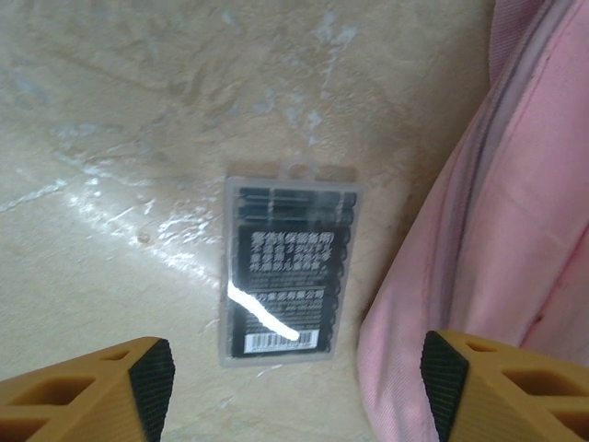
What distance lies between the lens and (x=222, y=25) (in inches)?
4.89

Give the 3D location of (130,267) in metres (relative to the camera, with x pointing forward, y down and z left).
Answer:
(0.148, 0.020, 0.067)

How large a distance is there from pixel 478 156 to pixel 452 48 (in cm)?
4.5

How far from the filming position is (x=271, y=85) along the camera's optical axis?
0.442ft

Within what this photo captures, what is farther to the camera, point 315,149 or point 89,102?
point 315,149

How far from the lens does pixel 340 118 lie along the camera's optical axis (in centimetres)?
14.5

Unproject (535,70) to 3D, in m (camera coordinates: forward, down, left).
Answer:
(0.136, -0.057, -0.094)

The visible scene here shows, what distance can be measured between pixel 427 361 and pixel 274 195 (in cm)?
8.4

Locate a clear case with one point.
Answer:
(287, 267)

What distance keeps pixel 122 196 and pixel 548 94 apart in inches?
6.67

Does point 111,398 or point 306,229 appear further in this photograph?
point 306,229

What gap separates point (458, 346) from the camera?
7.9 centimetres

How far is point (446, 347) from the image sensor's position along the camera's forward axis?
8.0 centimetres

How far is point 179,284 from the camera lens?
15.6cm

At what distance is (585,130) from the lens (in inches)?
5.56

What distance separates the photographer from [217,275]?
15.8 cm

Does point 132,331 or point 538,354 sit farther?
point 132,331
